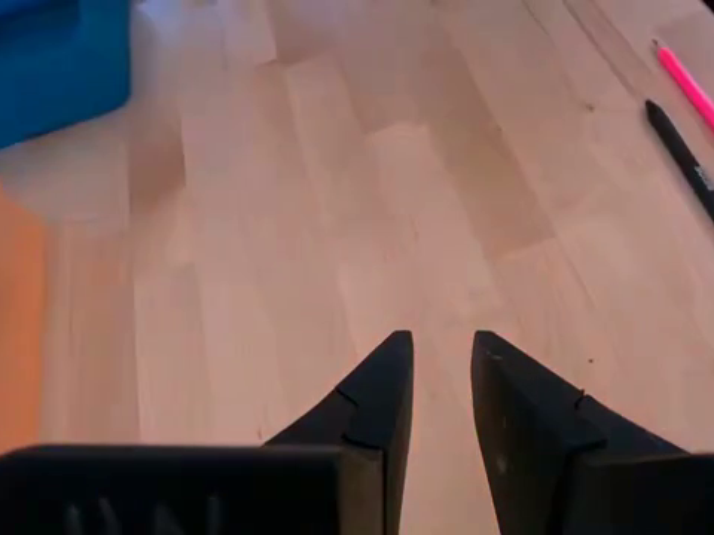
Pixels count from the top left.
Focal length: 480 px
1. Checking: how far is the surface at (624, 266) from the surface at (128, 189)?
Around 36.6cm.
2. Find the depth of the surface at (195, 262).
Around 35.0cm.
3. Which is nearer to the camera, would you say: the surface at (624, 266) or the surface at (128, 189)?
The surface at (624, 266).
